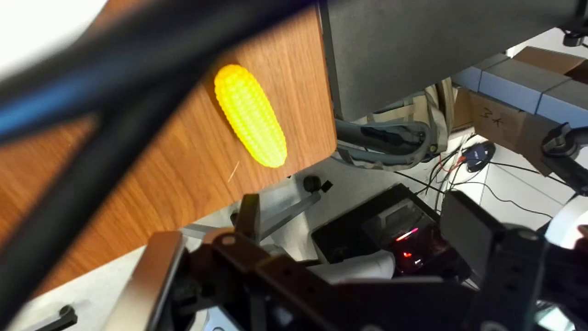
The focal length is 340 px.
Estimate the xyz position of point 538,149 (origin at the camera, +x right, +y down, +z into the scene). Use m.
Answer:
(0.558, -0.040, 0.773)

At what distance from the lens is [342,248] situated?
1.481m

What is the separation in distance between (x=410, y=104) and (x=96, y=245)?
0.731 metres

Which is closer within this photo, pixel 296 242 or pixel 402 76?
pixel 402 76

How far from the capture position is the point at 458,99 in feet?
3.026

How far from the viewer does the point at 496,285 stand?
85mm

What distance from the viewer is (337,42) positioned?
0.323 m

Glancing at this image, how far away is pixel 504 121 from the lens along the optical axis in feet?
2.685

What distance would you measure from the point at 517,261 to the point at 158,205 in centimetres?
24.2

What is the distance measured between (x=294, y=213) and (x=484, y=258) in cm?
127.6

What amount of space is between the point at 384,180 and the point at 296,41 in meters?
1.461

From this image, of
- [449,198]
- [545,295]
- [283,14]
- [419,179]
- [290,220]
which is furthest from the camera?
[419,179]

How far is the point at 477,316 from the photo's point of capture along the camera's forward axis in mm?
73

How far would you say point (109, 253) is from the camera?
0.269 metres

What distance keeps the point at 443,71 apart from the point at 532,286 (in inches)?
14.27

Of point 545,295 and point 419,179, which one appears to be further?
point 419,179

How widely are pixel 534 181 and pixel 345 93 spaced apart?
70.73 inches

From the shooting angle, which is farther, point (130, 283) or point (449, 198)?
point (449, 198)

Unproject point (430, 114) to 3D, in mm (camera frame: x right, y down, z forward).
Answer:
(333, -129, 830)

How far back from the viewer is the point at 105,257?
0.270m

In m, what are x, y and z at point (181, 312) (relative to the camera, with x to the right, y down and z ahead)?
(-0.035, 0.046, 0.105)

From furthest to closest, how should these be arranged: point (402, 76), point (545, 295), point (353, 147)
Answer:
1. point (353, 147)
2. point (402, 76)
3. point (545, 295)

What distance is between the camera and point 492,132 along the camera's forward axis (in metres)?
0.879
